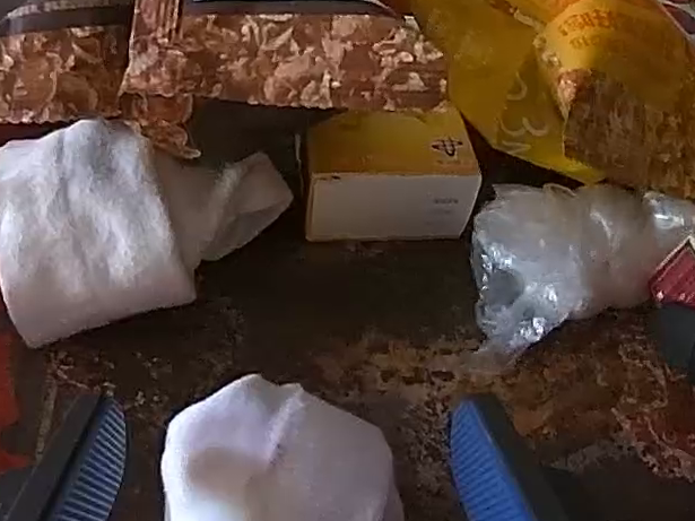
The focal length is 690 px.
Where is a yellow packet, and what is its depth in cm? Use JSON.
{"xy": [570, 66], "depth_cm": 15.0}
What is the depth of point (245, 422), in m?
0.126
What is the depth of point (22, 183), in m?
0.173
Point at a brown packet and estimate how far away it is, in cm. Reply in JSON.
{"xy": [243, 15], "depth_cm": 14.4}
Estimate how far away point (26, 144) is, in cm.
18.4
